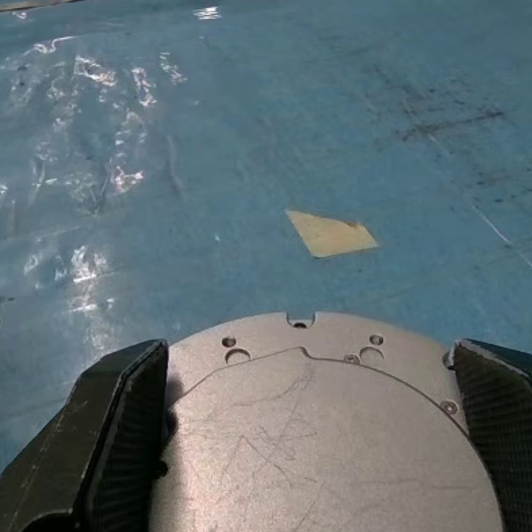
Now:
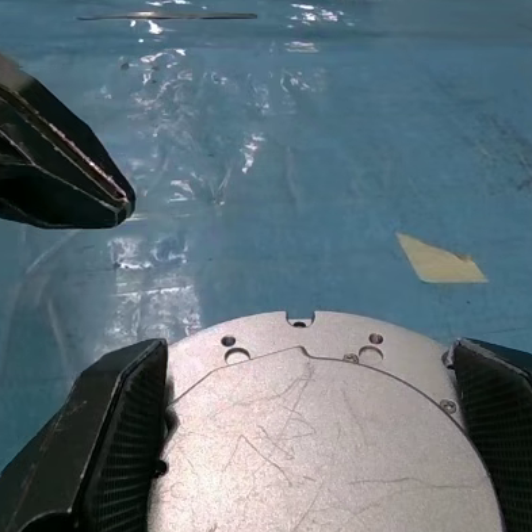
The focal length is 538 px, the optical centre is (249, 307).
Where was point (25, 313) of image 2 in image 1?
out of view
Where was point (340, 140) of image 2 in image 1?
[222, 117]
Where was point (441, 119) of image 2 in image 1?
[324, 77]
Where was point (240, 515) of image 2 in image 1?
moved
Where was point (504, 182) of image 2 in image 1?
[389, 135]
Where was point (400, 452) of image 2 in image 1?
moved
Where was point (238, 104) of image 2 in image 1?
[114, 95]
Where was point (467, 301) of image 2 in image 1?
[360, 269]
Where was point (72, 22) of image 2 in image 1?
out of view
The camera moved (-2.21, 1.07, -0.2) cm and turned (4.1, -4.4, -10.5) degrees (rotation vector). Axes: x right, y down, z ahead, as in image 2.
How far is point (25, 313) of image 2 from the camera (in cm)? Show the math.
Match in image 1: out of view, so can't triangulate
Estimated depth: about 16.7 cm
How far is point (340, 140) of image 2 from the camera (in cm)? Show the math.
Match in image 1: (222, 117)
Lens distortion: small
Corrected for the turn = (222, 117) rotated by (-4.1, 4.4, 10.5) degrees = (294, 161)
Shift in x = 294 - 340 = -46 px
Pixels from centre = 294 - 249 = 45 px
Depth = (focal length * move right - pixels from centre * move ahead) / shift = (538 * (-2.21) - 45 * (-0.2)) / (-46) = (-1188.98 - (-9)) / (-46) = -1179.98 / (-46) = 25.7 cm
